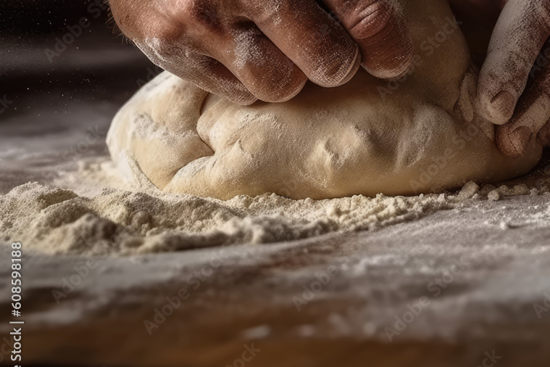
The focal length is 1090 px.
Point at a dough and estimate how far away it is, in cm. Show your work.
Location: (325, 125)
Endpoints: (113, 157), (533, 142)
Apparent size = sqrt((533 - 113)^2 + (157 - 142)^2) = 420 px
Real size: about 19.0 cm
Depth = focal length * real size / apparent size = 1090 * 19.0 / 420 = 49.3 cm
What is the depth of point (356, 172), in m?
0.474
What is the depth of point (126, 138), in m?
0.526
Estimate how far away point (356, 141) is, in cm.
47.4
